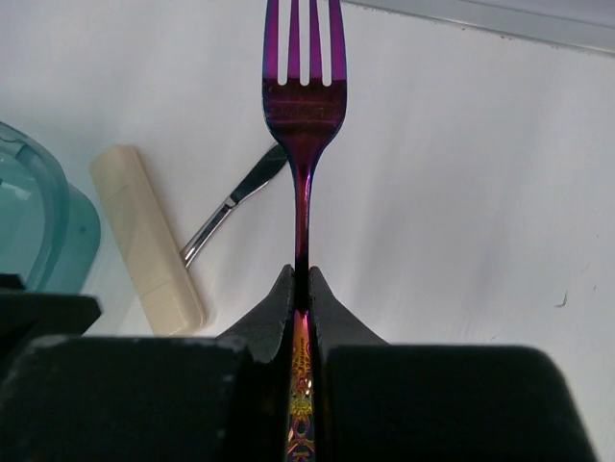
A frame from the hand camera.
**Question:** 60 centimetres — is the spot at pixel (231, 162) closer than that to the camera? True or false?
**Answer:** true

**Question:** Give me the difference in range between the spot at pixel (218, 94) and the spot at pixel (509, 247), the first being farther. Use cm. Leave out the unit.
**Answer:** 7.0

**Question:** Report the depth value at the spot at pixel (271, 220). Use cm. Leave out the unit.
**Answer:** 34.8

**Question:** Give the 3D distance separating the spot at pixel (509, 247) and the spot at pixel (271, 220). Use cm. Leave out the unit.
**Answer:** 20.4

